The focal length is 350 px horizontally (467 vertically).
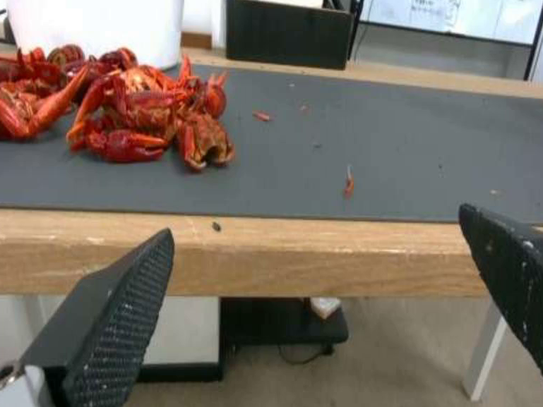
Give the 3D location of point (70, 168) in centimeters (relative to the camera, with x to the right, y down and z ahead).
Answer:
(-11.9, -1.6, 20.7)

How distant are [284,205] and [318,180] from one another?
0.131 feet

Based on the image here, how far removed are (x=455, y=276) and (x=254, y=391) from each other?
1.01m

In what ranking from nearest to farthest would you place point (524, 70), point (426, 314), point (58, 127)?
point (58, 127) < point (426, 314) < point (524, 70)

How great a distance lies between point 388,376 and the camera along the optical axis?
1.16 m

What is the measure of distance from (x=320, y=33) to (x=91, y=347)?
624 millimetres

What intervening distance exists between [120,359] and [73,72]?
26.5 cm

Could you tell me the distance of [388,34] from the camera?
2.72 meters

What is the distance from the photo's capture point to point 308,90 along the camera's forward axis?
1.481 feet

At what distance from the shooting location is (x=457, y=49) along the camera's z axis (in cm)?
273.5

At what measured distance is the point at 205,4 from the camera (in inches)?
29.45

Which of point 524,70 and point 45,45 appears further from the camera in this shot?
point 524,70

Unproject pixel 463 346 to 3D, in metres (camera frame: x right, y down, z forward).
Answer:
(0.743, 0.415, 1.294)

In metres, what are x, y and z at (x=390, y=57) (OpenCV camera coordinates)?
(0.985, -0.905, 2.769)

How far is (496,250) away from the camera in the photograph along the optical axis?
96mm

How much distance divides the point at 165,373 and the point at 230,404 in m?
0.22

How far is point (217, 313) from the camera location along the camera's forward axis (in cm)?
103.1

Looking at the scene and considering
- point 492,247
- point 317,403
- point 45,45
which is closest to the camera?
point 492,247

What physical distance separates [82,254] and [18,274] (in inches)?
1.16

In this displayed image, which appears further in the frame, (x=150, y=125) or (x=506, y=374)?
(x=506, y=374)

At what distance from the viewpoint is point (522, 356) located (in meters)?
1.27

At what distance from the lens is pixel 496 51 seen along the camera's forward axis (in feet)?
8.96
